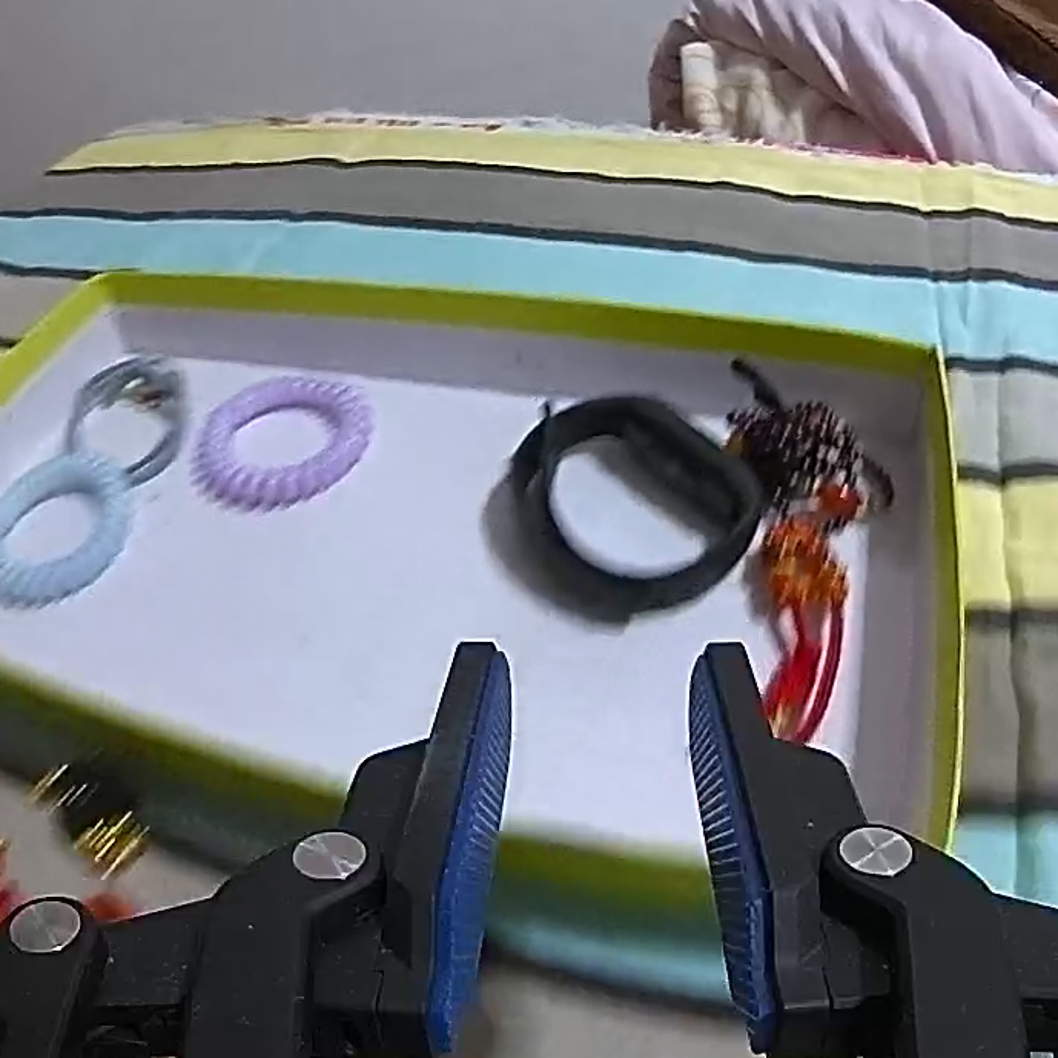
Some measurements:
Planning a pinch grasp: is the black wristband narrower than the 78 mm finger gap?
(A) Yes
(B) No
(A) Yes

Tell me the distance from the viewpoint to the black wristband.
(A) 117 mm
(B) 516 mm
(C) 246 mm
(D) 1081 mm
(C) 246 mm

